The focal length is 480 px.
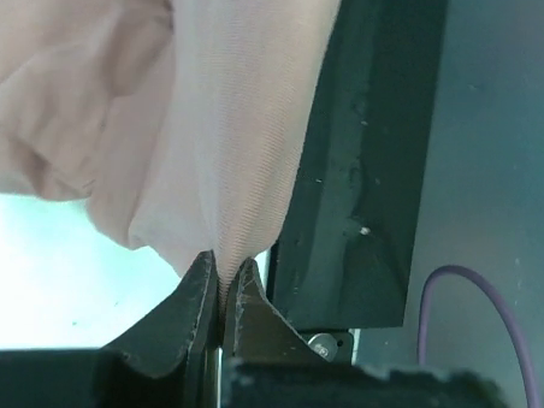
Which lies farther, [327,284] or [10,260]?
[327,284]

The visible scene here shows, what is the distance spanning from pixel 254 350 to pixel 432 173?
0.383 meters

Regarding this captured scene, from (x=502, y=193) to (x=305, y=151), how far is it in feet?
0.712

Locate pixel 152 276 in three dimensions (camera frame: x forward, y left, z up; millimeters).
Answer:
(338, 87, -52)

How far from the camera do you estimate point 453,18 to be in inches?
16.44

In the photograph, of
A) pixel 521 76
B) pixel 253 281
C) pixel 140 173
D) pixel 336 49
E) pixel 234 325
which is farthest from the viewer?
pixel 521 76

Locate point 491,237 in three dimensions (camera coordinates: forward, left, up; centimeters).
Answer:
(46.7, -21.1, -3.3)

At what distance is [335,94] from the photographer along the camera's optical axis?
38.0cm

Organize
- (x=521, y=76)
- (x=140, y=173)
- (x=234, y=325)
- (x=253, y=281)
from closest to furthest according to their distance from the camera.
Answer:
(x=234, y=325)
(x=253, y=281)
(x=140, y=173)
(x=521, y=76)

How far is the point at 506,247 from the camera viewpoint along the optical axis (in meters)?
0.476

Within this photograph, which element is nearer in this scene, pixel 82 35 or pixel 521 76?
pixel 82 35

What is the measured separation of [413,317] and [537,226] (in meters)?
0.168

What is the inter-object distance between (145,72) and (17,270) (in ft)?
0.512

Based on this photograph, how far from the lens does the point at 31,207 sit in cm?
30.0

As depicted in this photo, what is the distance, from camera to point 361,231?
403mm

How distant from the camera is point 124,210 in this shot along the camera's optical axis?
300mm

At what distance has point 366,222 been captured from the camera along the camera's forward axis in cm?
40.5

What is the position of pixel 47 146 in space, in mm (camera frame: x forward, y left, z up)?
(297, 145, 37)

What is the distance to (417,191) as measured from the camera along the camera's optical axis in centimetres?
42.3

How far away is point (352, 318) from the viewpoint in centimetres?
41.0

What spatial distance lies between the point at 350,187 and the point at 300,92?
0.896 feet

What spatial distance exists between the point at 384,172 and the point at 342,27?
0.123 meters

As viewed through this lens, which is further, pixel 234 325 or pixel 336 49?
pixel 336 49
